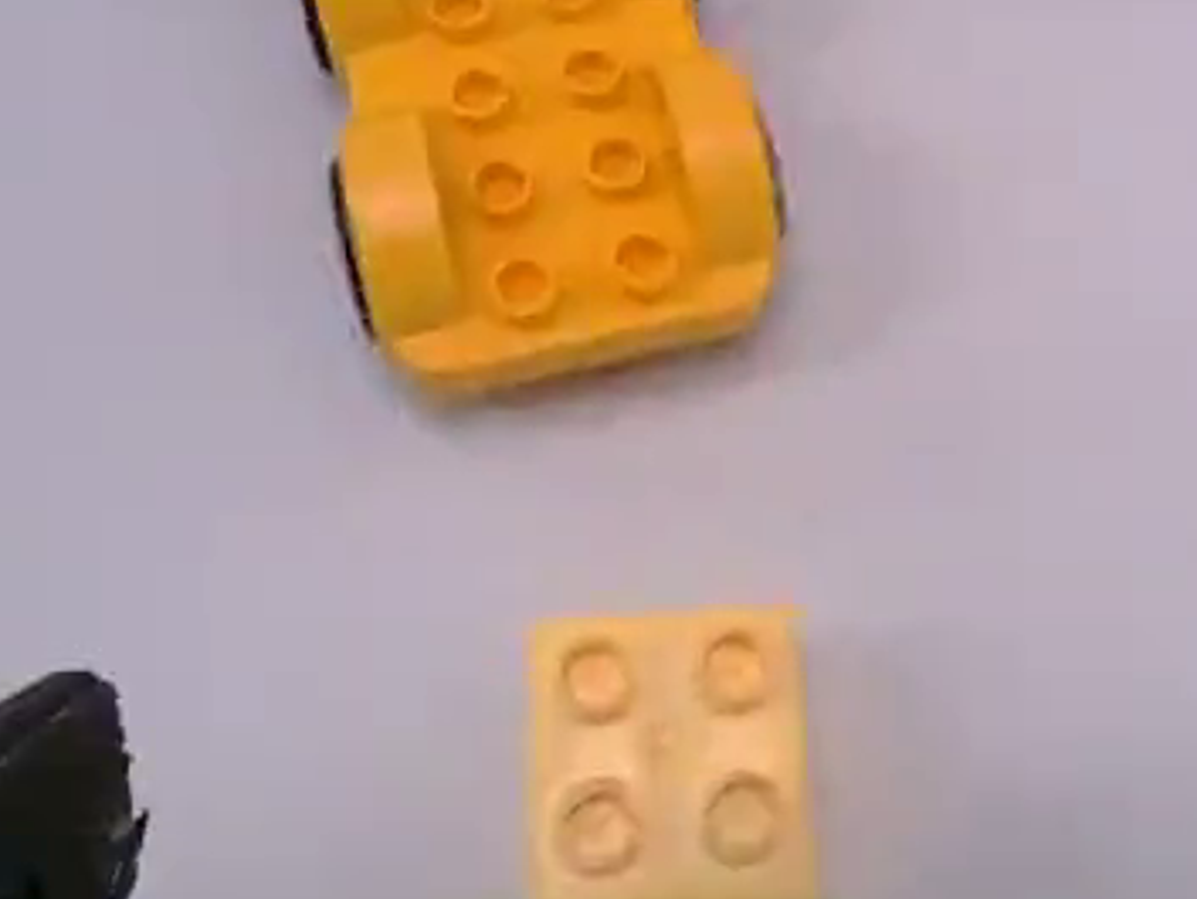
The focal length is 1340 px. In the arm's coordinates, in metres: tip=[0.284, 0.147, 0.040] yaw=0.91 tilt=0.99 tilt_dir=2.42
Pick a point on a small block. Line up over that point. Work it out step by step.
Small block: at (679, 815)
Going straight down, the gripper lands at: (722, 839)
Gap right in the image ≈ -0.005 m
Gap up in the image ≈ 0.003 m
Image right, in the arm's axes = (cos(yaw), sin(yaw)) = (cos(0.91), sin(0.91)) = (0.614, 0.790)
Image up, in the arm's axes = (-sin(yaw), cos(yaw)) = (-0.790, 0.614)
Move = gap right × image right + gap up × image up = -0.005 × (0.614, 0.790) + 0.003 × (-0.790, 0.614) = (-0.005, -0.002) m
Goal = tip + move = (0.284, 0.147) + (-0.005, -0.002) = (0.279, 0.145) m
Length of the move = √((-0.005)² + (-0.002)²) = 0.005 m
Lined up to begin with (within 0.02 m)? 0.005 < 0.02, so yes
